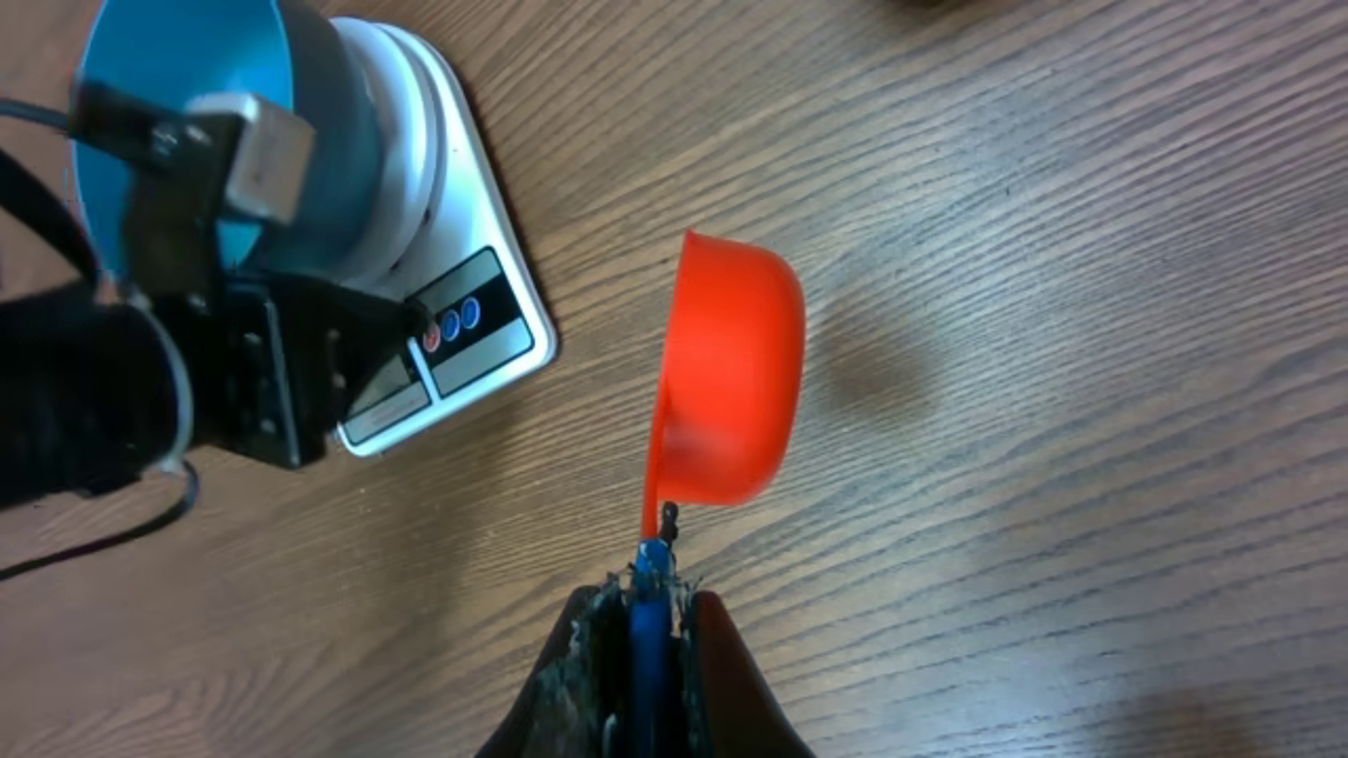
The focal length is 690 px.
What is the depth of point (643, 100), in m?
0.320
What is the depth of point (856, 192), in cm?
27.8
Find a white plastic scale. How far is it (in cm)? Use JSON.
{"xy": [437, 251], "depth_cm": 34.6}
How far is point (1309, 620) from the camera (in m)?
0.218
